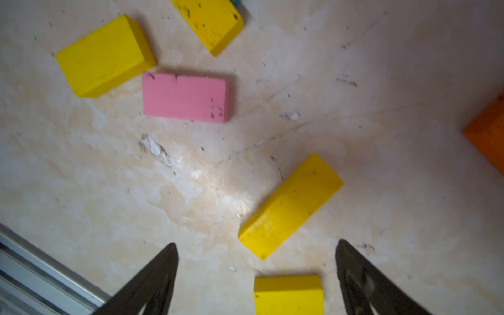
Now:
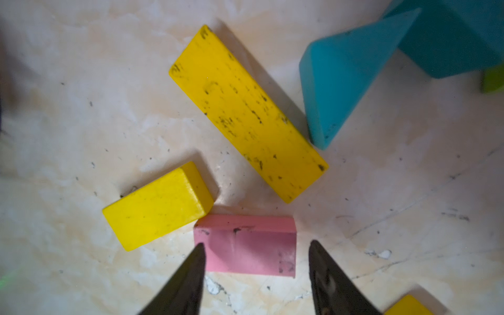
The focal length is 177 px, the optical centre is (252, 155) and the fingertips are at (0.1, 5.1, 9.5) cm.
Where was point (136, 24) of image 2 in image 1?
out of view
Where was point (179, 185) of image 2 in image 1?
[123, 31]
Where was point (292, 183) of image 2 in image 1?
[213, 31]
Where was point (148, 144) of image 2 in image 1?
[101, 7]
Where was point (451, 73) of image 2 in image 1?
out of view
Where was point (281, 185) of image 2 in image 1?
[205, 32]
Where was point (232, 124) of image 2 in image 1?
out of view
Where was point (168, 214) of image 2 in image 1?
[114, 58]
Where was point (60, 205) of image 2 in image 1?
[19, 66]
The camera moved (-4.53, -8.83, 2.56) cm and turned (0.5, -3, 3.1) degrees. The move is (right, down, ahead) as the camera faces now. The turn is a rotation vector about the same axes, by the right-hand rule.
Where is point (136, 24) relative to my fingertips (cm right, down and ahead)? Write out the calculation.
Match in image 1: out of view, so can't triangulate
Depth by eye ≈ 10.1 cm
Right of the camera ≈ -6.7 cm
Down from the camera ≈ -7.0 cm
From the fingertips = (right, down, depth) − fingertips = (-6.7, -7.0, 10.1) − (0.1, 5.1, 9.5) = (-6.8, -12.1, 0.6) cm
Would the fingertips close on that exact spot? no
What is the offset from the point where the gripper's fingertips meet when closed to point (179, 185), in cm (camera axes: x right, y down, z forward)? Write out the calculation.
Match in image 1: (123, 31)
Lens distortion: small, but non-square pixels can throw off triangulation
Depth by eye ≈ 9.8 cm
Right of the camera ≈ -4.0 cm
Down from the camera ≈ 1.5 cm
From the fingertips = (right, down, depth) − fingertips = (-4.0, 1.5, 9.8) − (0.1, 5.1, 9.5) = (-4.1, -3.6, 0.3) cm
Would the fingertips close on that exact spot? no
